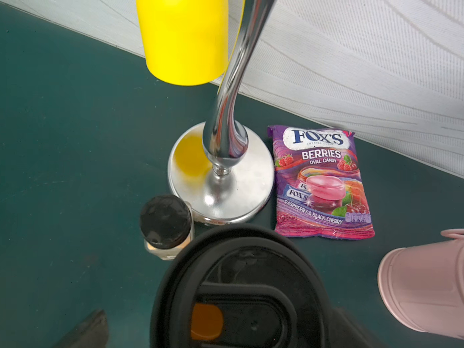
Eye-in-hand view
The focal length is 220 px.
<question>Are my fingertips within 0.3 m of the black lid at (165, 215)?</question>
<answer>yes</answer>
